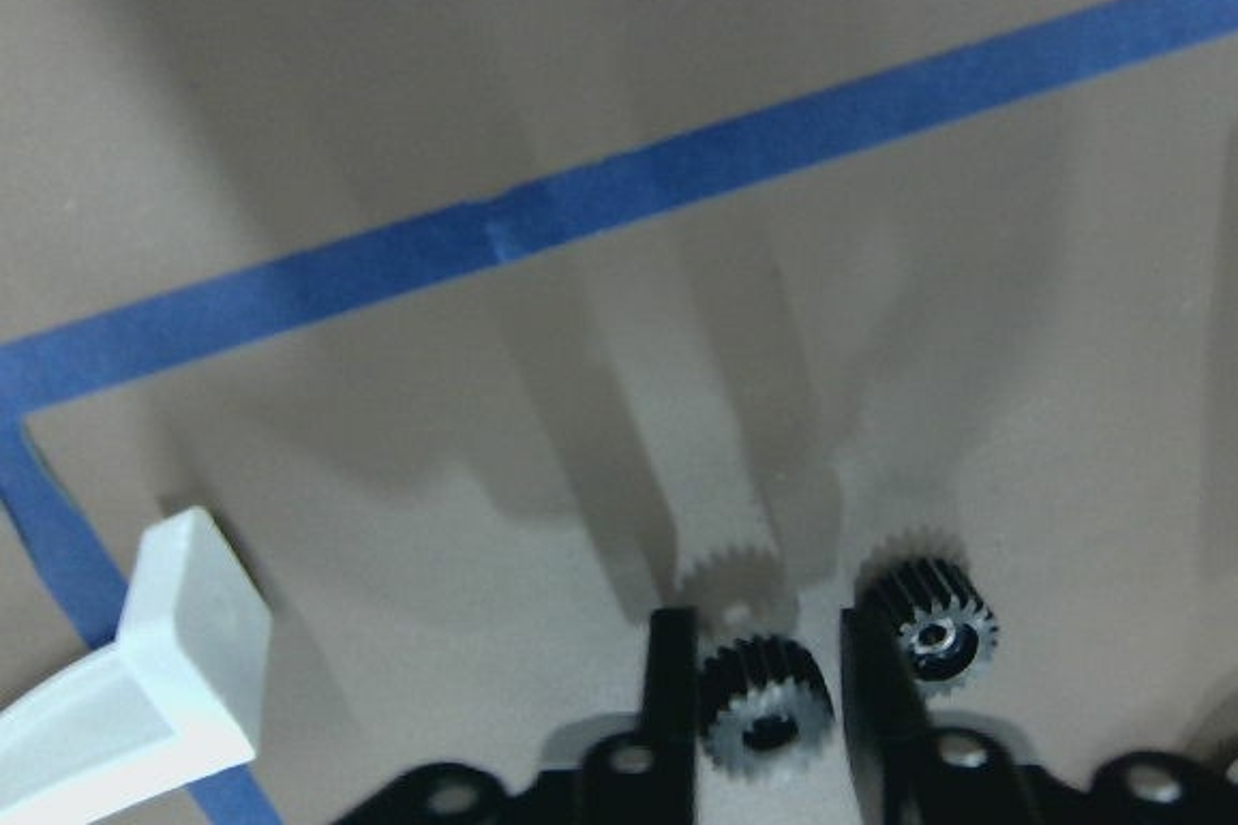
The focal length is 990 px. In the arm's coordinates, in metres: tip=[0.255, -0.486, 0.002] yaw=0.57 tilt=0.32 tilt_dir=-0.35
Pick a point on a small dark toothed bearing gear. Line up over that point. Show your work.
Small dark toothed bearing gear: pixel (763, 695)
Going straight down, the gripper lands at: (768, 671)
Offset right in the image ~ -0.002 m
Offset up in the image ~ 0.004 m
Image right, in the arm's axes = (cos(yaw), sin(yaw)) = (cos(0.57), sin(0.57)) = (0.842, 0.540)
Image up, in the arm's axes = (-sin(yaw), cos(yaw)) = (-0.540, 0.842)
Move = offset right * image right + offset up * image up = -0.002 * (0.842, 0.540) + 0.004 * (-0.540, 0.842) = (-0.004, 0.002) m
Goal = tip + move = (0.255, -0.486) + (-0.004, 0.002) = (0.251, -0.484) m
Length of the move = sqrt((-0.004)**2 + 0.002**2) = 0.004 m
Lined up to begin with (within 0.02 m)? 0.004 < 0.02, so yes
